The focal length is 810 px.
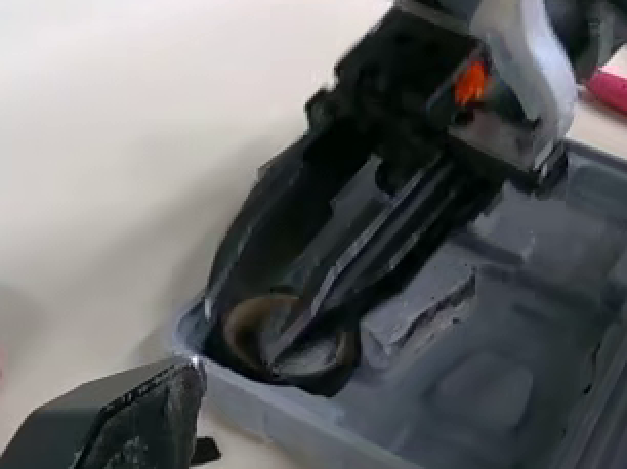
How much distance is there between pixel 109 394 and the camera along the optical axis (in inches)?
3.22

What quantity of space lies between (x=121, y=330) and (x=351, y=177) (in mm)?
83

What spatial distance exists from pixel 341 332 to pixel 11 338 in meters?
0.10

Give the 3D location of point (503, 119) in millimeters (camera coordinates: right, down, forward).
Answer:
(50, -30, 210)

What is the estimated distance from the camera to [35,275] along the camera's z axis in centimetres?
26.8

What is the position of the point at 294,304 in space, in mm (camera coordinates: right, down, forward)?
(-5, 19, 216)

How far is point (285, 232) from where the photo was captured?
22.7cm

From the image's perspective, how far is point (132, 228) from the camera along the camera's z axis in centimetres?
28.9

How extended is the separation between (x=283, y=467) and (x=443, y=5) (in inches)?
4.86

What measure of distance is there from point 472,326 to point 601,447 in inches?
2.58

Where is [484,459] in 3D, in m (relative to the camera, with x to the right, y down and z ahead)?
(0.046, 0.061, 0.210)

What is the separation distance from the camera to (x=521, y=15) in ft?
0.63

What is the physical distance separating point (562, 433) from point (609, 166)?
0.458 ft

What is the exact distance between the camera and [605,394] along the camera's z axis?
0.694 feet

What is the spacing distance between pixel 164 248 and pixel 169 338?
6.7 cm

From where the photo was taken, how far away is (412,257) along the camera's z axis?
22.3 centimetres

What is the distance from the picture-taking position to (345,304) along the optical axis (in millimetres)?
216

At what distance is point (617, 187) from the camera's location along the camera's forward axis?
1.033ft
